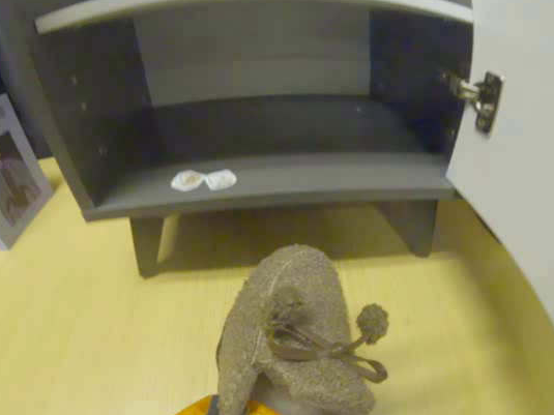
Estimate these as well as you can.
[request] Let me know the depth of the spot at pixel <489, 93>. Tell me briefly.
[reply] Maybe 21.2 centimeters.
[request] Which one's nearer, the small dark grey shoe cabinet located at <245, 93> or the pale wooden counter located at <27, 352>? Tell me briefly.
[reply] Looks like the pale wooden counter.
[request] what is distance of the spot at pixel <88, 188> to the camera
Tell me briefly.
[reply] 27.1 centimeters, roughly.
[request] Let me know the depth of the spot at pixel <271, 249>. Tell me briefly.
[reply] 40.4 centimeters from the camera.
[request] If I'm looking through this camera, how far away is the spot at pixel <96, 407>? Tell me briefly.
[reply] Roughly 22.8 centimeters from the viewpoint.
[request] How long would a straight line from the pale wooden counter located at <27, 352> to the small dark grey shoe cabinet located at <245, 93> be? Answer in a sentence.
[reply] The distance is about 53.4 centimeters.
